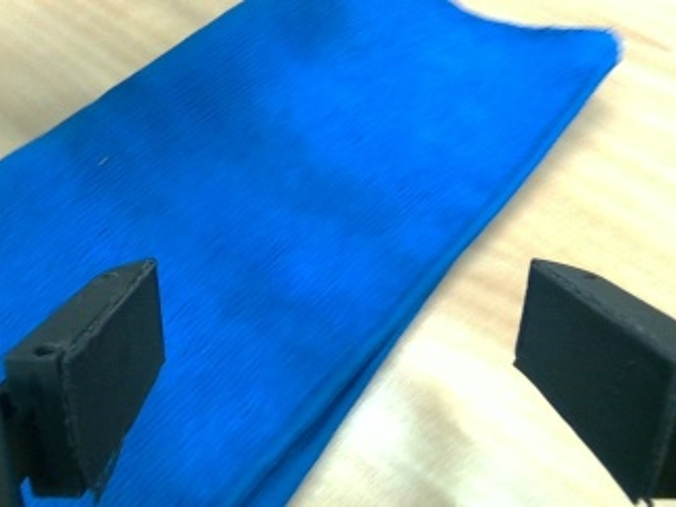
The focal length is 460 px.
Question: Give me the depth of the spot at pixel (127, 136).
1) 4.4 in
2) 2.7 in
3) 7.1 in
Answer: 3

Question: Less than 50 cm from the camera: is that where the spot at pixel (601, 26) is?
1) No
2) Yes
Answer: 2

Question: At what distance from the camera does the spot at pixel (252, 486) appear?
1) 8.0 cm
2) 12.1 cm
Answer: 2

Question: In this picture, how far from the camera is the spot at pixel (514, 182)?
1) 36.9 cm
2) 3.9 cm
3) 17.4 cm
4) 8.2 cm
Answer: 3

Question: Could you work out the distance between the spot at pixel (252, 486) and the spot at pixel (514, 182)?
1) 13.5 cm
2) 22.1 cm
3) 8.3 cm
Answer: 1

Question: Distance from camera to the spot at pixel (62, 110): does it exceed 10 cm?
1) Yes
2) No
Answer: 1

